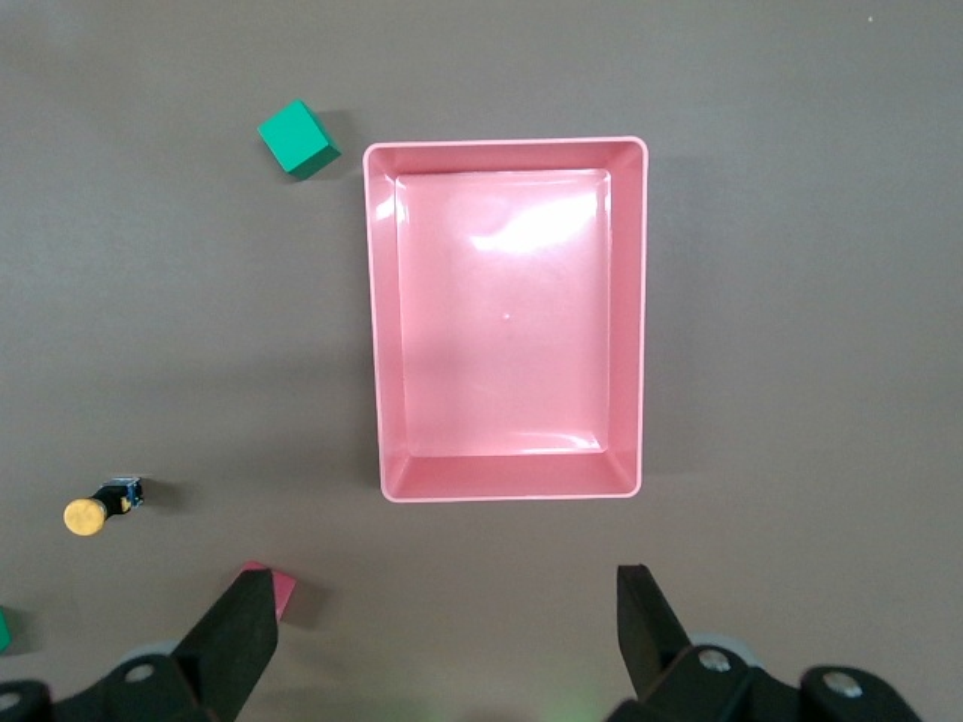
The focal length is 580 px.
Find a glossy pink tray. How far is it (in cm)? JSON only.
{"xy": [376, 331], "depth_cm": 52.9}
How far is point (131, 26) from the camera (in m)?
0.56
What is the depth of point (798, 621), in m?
0.67
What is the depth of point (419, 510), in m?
0.65
